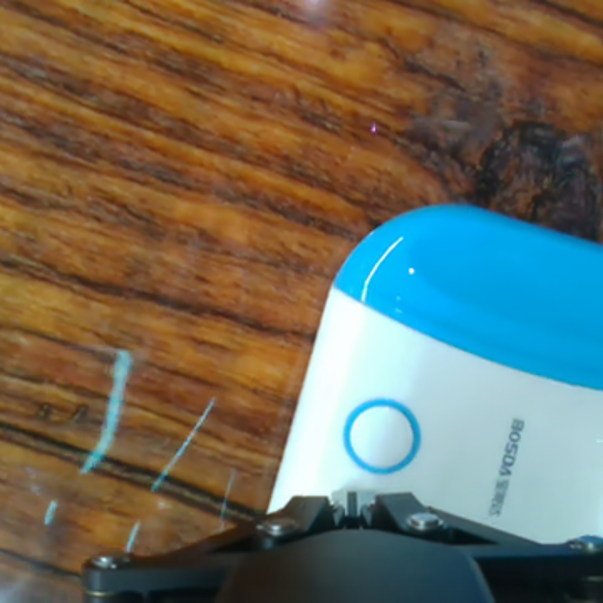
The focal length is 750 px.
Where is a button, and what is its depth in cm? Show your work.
Position in the image: (382, 434)
Opposite edges: (345, 436), (419, 436)
Apparent size = 419 - 345 = 74 px
Actual size: about 2.5 cm
Distance = focal length * actual size / apparent size = 750 * 2.5 / 74 = 25.3 cm
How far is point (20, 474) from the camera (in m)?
0.272
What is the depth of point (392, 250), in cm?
26.6
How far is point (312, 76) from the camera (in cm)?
27.5
